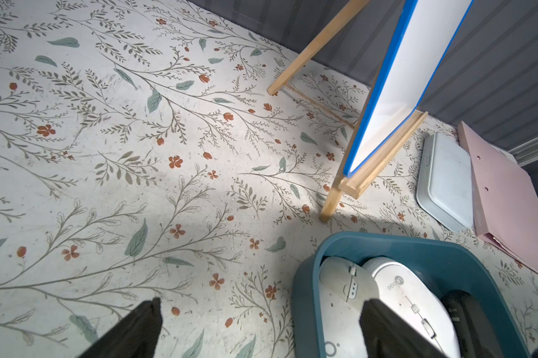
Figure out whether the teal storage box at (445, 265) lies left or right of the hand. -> From what I can see, right.
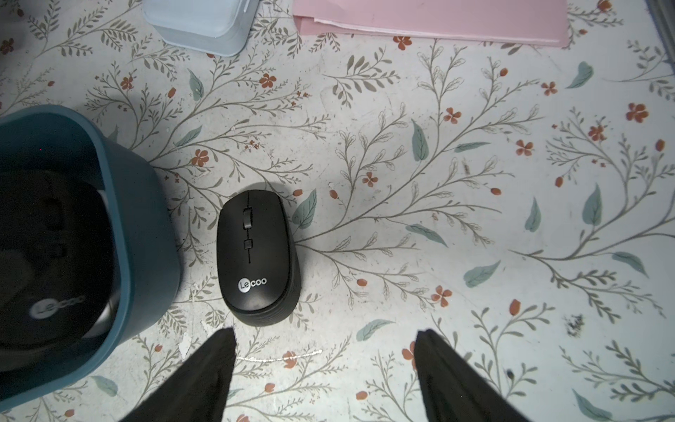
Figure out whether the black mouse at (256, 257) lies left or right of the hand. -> From what I can see, left.
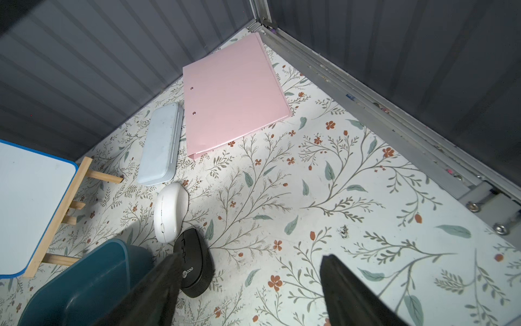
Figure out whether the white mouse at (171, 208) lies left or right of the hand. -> From what I can see, left.
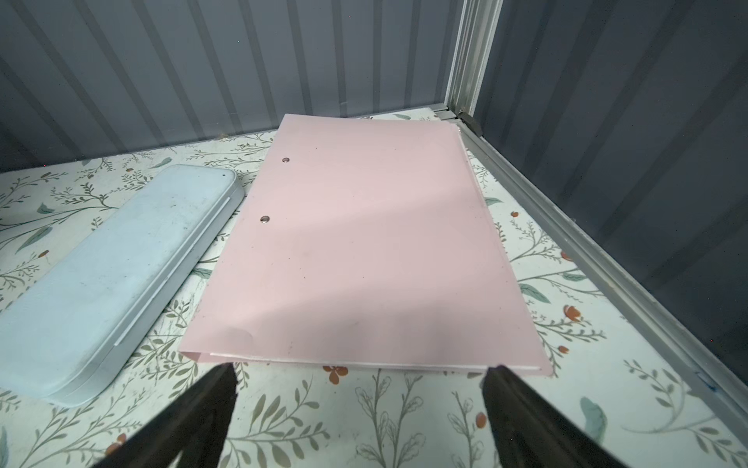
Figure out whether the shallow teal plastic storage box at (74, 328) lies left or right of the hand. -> From what I can see, left.
